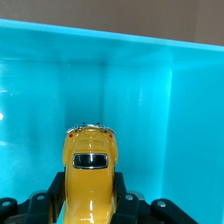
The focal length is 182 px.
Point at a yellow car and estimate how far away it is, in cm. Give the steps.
Location: (89, 179)
Edge pixels: (65, 174), (114, 174)
Apparent size = 114 - 65 = 49 px
Real size ≈ 3.7 cm
Distance from the camera = focal length × real size / apparent size = 182 × 3.7 / 49 = 13.7 cm
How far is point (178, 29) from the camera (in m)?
0.256
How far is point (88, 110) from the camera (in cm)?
22.7
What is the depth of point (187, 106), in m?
0.243
